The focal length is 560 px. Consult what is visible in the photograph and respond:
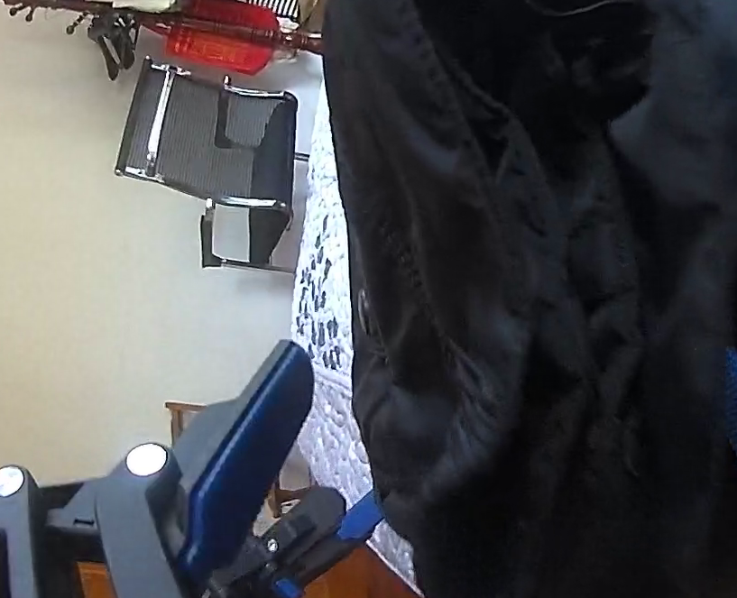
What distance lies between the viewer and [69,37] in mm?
1963

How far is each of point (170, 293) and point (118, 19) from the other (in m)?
1.102

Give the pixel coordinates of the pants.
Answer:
(538, 197)

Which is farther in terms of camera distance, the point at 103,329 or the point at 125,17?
the point at 103,329

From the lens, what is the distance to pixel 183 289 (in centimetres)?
226.0

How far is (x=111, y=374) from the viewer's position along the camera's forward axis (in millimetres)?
2175

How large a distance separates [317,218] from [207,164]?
1.320 meters

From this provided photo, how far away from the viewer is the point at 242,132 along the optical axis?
79.17 inches

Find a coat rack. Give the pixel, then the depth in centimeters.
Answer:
[168, 17], 185.4 centimeters

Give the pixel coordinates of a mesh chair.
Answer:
(213,161)

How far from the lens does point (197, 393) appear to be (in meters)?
2.309

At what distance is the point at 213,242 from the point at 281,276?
50.3 centimetres

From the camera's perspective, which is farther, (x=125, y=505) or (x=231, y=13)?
(x=231, y=13)

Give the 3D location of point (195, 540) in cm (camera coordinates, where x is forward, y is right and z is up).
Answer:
(7.8, -2.9, -3.8)

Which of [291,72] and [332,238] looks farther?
[291,72]

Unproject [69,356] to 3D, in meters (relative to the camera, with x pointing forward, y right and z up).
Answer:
(2.109, -1.283, -0.288)

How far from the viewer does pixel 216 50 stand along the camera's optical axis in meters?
2.017

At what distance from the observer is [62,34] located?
1.948 m

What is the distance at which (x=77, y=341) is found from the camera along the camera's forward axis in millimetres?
2119

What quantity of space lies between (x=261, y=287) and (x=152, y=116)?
94.0 centimetres
